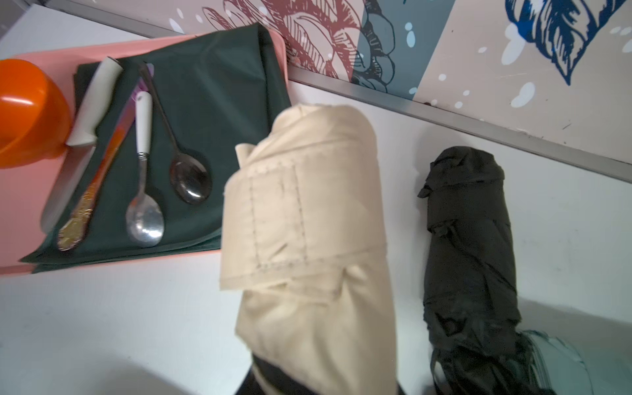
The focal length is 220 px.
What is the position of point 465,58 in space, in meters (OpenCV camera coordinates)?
(0.163, -0.140, 0.242)

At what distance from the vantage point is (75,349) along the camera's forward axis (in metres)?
0.20

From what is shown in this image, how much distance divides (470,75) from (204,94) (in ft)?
1.02

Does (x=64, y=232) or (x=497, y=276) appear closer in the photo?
(x=497, y=276)

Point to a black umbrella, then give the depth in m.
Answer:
[468,232], 0.181 m

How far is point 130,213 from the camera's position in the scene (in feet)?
0.75

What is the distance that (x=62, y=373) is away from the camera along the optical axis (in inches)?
7.86

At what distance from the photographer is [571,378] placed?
163 mm

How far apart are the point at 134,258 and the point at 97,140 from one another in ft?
0.48

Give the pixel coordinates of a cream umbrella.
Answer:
(307, 212)

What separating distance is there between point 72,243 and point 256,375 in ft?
0.93

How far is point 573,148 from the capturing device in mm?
271

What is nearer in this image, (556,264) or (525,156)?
(556,264)

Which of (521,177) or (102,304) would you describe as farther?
(521,177)

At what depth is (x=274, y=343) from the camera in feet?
0.21

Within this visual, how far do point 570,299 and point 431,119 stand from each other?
0.22 m

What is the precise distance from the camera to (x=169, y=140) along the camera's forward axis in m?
0.26

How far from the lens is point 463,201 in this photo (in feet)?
0.62

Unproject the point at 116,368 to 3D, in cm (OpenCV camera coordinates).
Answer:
(-18.1, 14.6, 20.0)
